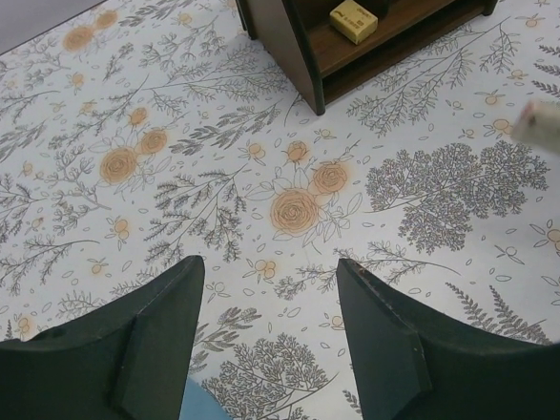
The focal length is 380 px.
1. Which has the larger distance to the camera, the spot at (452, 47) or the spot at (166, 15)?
the spot at (166, 15)
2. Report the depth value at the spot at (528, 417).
4.4 cm
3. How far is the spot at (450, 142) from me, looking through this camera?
30.3 cm
